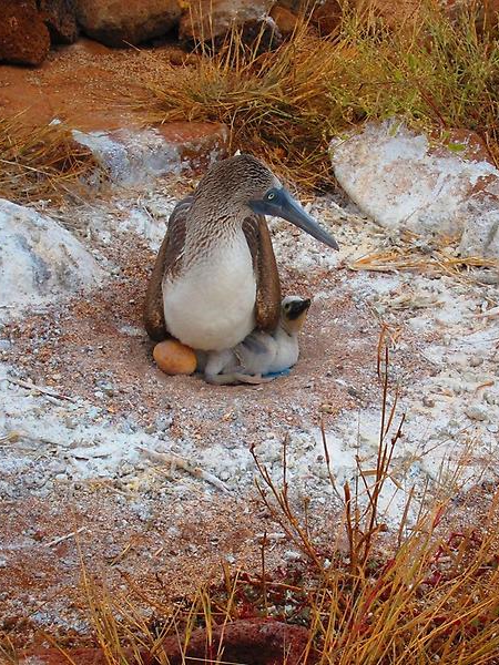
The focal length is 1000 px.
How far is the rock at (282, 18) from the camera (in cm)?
737.5
